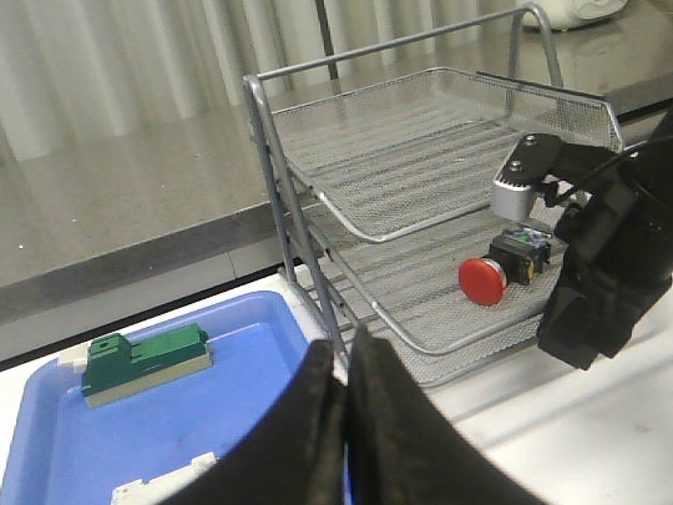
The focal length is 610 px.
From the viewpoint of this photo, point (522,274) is 458 millimeters away.
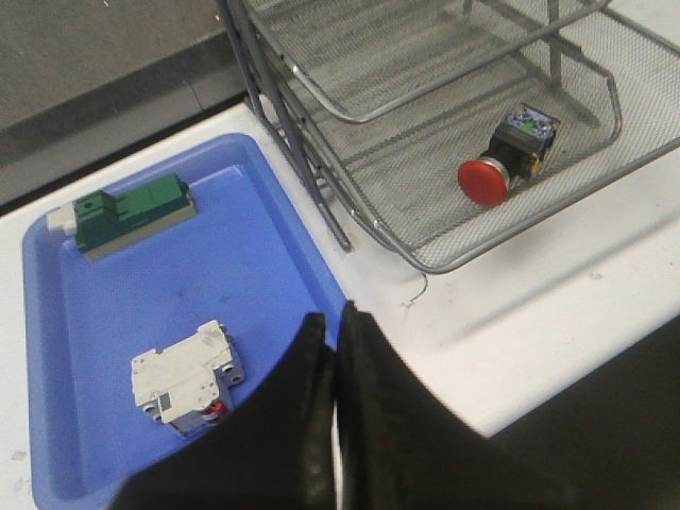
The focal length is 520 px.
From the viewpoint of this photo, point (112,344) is 469 millimeters away.
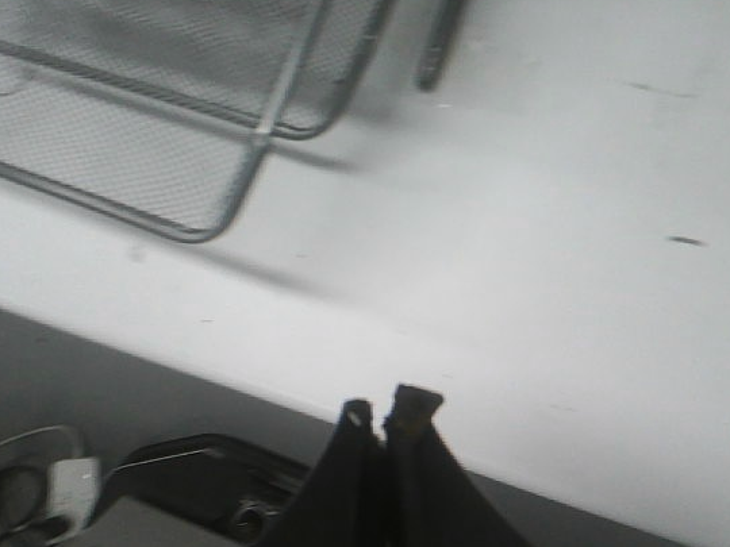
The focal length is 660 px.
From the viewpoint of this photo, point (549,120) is 343 millimeters away.
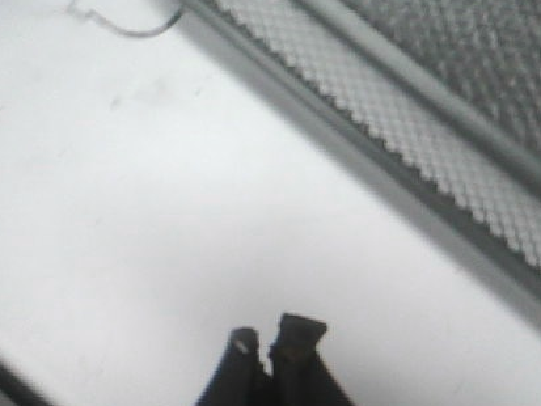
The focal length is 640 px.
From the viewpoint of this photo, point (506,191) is 213 millimeters away.
